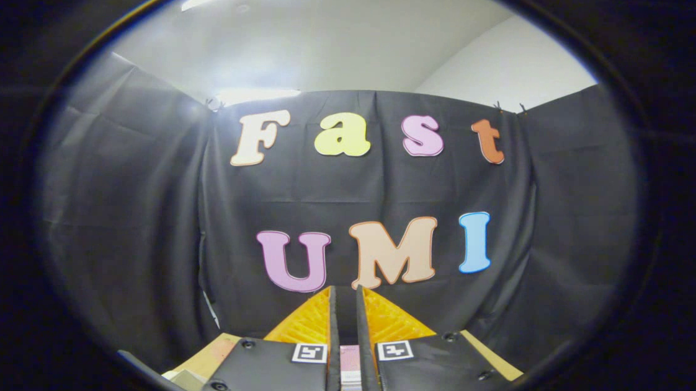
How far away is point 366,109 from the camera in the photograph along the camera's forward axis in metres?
0.884

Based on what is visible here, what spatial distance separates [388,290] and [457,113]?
1074mm

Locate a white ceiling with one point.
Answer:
(347, 45)

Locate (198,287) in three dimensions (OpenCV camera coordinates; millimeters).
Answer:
(-663, 454, 626)

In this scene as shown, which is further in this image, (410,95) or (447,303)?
(410,95)

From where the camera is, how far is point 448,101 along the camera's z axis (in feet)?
3.037

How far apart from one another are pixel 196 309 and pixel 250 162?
2.659 feet

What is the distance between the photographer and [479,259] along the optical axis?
758 millimetres

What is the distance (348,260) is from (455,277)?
48.9cm

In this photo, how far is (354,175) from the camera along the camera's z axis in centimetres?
82.1

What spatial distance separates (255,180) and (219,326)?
834 mm

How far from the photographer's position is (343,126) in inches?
34.06

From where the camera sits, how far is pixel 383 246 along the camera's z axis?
2.488 ft

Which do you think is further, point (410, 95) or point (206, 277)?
point (410, 95)

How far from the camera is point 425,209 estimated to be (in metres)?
0.794

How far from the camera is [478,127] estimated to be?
884mm

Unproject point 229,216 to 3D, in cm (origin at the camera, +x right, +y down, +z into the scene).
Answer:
(-51.0, 9.6, 76.5)
